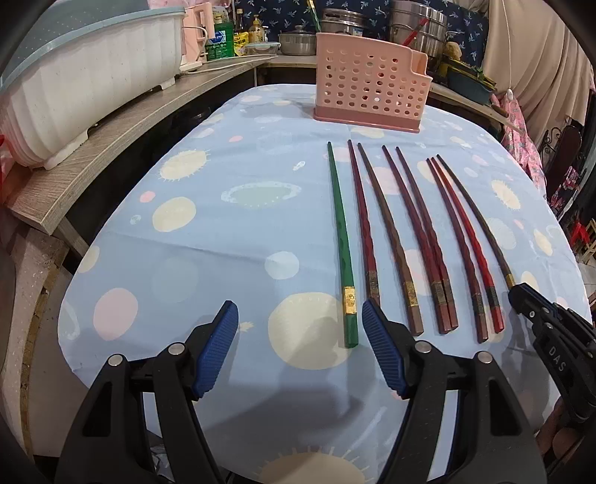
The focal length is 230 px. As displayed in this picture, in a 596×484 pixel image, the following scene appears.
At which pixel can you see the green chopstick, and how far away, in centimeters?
[341, 231], 18.0 centimeters

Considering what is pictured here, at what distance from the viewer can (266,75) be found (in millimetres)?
689

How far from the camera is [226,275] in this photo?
15.5 centimetres

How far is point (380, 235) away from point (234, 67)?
52.8 centimetres

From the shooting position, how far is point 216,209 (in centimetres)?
19.6

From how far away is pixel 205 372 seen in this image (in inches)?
2.73

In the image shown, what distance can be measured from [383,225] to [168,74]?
480 millimetres

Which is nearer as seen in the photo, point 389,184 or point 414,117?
point 389,184

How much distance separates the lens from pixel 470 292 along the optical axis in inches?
5.66

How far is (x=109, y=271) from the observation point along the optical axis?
5.93 inches

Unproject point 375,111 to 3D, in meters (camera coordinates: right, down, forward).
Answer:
(0.119, -0.202, 0.300)

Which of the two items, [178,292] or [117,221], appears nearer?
[178,292]

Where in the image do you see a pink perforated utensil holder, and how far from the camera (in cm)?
(369, 86), 26.8 cm

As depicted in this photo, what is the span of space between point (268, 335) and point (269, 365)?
0.019 meters

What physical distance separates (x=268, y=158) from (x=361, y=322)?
0.648 feet

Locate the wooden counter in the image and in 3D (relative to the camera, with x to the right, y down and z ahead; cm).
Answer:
(112, 149), at (-20.9, -10.3, 17.7)

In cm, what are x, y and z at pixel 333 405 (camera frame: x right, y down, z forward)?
(1.9, 9.1, 10.3)

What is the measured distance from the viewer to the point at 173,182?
224 mm

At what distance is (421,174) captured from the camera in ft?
0.778

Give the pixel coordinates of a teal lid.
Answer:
(46, 22)

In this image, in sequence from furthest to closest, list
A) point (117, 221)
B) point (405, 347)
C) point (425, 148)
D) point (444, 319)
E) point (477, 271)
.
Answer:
point (425, 148) > point (117, 221) > point (477, 271) > point (444, 319) > point (405, 347)
